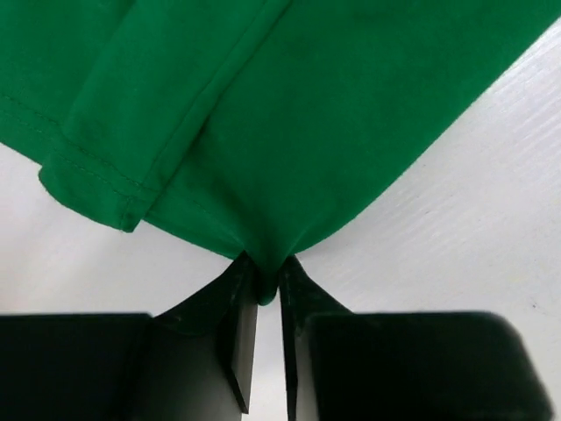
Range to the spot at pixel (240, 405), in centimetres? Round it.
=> 9 centimetres
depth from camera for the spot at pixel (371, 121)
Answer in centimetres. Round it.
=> 11 centimetres
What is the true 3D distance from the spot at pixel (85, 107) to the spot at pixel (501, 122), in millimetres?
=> 145 millimetres
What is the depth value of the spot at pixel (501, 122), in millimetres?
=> 118 millimetres
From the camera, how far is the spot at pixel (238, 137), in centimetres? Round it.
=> 12 centimetres
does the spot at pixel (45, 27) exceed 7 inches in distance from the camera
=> nope
